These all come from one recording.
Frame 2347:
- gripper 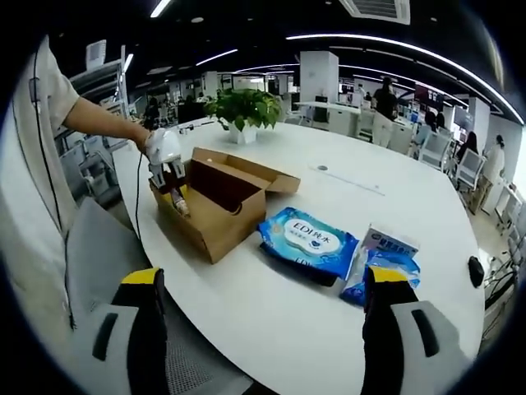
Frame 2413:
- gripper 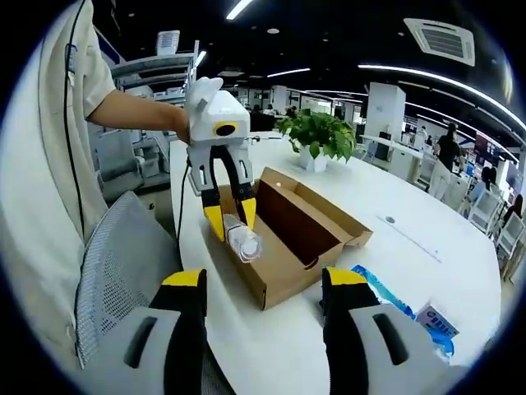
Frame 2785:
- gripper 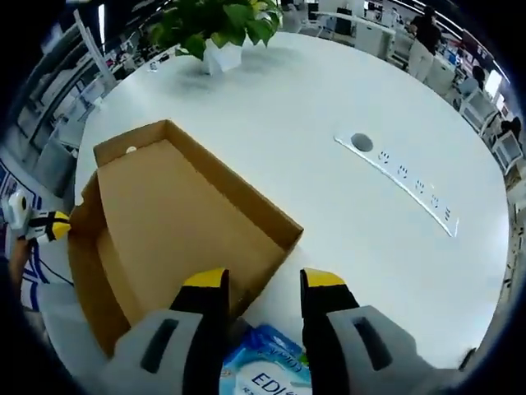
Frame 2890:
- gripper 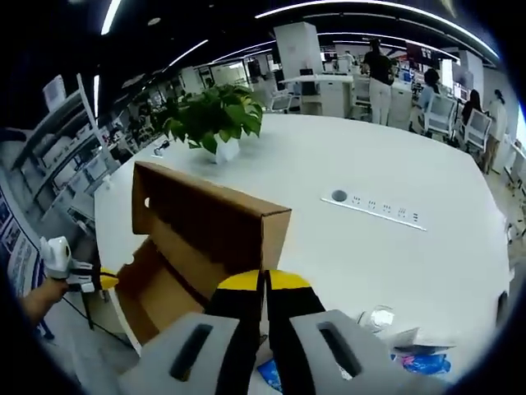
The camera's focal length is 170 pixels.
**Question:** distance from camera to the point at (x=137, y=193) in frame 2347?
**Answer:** about 49.4 cm

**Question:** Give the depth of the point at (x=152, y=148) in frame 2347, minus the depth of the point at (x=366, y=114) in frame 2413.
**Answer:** -431.4 cm

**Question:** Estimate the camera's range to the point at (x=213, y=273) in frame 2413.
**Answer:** about 30.0 cm

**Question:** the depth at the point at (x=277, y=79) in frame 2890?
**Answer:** about 478.8 cm

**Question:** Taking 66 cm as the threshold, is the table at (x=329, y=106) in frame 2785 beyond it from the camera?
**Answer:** no

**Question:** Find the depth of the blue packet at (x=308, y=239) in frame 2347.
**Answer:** about 29.2 cm

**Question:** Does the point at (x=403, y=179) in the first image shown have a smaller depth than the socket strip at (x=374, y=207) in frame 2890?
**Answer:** no

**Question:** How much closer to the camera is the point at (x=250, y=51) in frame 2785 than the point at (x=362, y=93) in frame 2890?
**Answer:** 162.4 cm

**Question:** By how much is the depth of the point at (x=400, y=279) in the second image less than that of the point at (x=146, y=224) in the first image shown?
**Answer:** 12.2 cm

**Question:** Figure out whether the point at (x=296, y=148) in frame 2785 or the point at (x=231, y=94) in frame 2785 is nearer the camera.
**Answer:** the point at (x=296, y=148) in frame 2785

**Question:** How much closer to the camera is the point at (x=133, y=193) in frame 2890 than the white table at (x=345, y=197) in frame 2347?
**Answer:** 19.9 cm

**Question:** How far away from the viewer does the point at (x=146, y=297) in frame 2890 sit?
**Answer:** about 28.2 cm

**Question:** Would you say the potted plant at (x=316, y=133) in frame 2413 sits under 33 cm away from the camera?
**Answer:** no

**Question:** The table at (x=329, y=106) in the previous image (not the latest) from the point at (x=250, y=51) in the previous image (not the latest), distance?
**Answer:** about 43.3 cm

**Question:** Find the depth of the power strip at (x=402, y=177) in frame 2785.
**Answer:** about 21.2 cm

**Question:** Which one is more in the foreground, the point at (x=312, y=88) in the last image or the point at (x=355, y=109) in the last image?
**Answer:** the point at (x=355, y=109) in the last image

